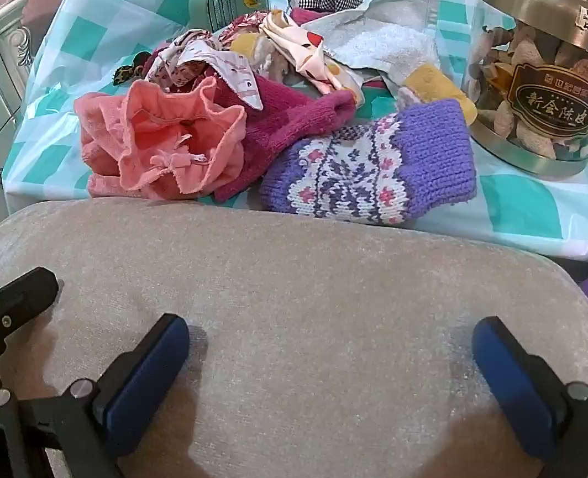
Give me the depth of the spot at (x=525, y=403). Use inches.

3 in.

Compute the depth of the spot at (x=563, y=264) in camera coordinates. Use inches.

7 in.

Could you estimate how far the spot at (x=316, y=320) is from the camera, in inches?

5 in.

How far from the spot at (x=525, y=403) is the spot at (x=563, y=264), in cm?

17 cm.

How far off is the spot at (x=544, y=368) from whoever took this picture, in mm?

69 mm.

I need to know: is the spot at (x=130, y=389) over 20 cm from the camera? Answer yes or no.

No.

